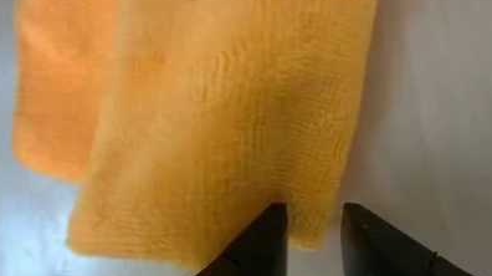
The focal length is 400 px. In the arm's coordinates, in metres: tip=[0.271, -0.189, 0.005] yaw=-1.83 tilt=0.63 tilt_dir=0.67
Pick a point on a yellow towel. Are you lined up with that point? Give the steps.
Yellow towel: pixel (194, 30)
Going straight down, the gripper lands at: (317, 227)
Offset right in the picture ≈ -0.032 m
Offset up in the picture ≈ 0.057 m
Picture right, in the arm's axes = (cos(yaw), sin(yaw)) = (cos(-1.83), sin(-1.83)) = (-0.256, -0.967)
Picture up, in the arm's axes = (-sin(yaw), cos(yaw)) = (0.967, -0.256)
Move = offset right · picture right + offset up · picture up = -0.032 · (-0.256, -0.967) + 0.057 · (0.967, -0.256) = (0.063, 0.016) m
Target = tip + move = (0.271, -0.189) + (0.063, 0.016) = (0.334, -0.173) m
Distance to move = √(0.063² + 0.016²) = 0.065 m
Lined up (within 0.02 m)? 0.065 ≥ 0.02, so no
